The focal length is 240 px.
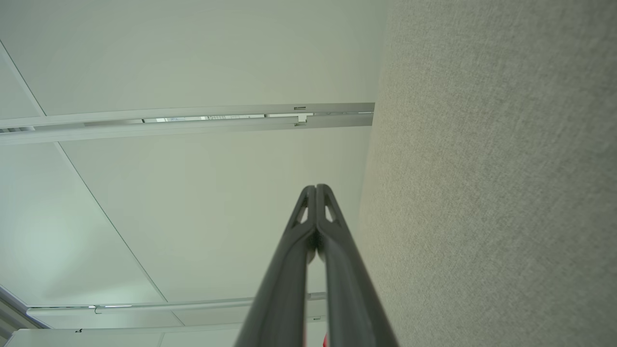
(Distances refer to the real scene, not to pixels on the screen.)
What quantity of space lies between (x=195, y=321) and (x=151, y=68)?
1.269 metres

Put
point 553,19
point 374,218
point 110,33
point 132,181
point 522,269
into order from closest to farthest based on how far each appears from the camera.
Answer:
point 553,19
point 522,269
point 374,218
point 110,33
point 132,181

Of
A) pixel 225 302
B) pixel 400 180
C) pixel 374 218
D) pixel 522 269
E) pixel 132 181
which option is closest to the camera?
pixel 522 269

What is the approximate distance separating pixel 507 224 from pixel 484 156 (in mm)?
46

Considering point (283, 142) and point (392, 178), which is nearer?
point (392, 178)

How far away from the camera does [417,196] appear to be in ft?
0.809

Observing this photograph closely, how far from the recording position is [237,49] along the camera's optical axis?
24.23 inches

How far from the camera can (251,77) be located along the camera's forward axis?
659mm

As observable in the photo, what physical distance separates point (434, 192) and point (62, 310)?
1781 mm

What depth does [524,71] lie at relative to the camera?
0.128m

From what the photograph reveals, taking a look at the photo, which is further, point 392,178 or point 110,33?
point 110,33

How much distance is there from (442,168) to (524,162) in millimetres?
73

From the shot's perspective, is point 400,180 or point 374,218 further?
point 374,218

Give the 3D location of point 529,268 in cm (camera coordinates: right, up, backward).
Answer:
(12.5, -5.3, -13.0)

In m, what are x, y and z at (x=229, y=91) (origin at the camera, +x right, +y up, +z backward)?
(-0.224, 0.235, -0.674)

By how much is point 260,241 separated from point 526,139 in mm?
983

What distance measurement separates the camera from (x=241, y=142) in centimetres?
75.8

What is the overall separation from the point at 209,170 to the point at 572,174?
2.729 ft

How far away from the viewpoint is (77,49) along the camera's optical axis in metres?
0.574

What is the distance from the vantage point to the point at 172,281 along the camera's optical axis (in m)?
1.099

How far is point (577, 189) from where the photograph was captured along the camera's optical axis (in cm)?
10.6

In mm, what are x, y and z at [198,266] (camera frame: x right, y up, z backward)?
(-488, -411, -1057)

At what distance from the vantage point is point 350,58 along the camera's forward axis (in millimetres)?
647
